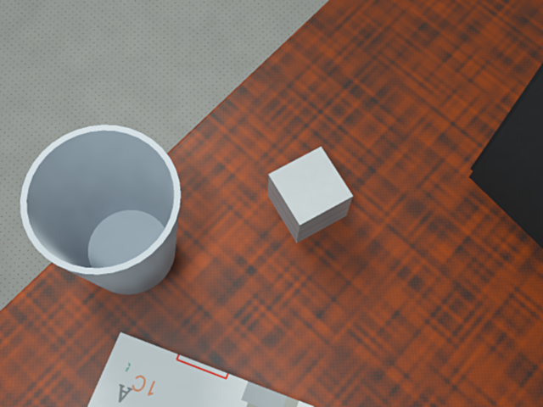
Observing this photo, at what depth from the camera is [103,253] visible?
1.578 feet

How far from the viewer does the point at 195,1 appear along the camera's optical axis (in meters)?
1.60

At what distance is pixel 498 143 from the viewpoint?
45.1 cm

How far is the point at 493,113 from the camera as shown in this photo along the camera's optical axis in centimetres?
52.3

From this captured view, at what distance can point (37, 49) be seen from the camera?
1556 millimetres

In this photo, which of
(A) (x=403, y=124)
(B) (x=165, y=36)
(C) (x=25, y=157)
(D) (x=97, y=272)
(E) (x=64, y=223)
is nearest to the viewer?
(D) (x=97, y=272)

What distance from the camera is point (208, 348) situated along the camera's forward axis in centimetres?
46.6

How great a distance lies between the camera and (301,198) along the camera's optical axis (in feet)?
1.51

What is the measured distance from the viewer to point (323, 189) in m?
0.46

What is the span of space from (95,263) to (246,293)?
0.313ft

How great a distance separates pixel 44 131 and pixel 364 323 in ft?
3.79

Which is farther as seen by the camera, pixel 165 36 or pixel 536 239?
pixel 165 36

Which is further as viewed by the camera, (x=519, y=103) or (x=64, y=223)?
(x=64, y=223)

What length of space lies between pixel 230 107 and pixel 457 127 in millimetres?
153

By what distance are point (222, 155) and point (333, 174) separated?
8.3 cm

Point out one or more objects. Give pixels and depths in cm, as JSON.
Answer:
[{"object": "cup", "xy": [104, 207], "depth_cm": 47.8}]

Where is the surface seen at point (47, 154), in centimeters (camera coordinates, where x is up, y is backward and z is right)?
(2.5, -40.2, -11.7)

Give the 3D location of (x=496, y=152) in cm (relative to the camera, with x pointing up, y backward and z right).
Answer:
(3.0, -45.9, 13.4)
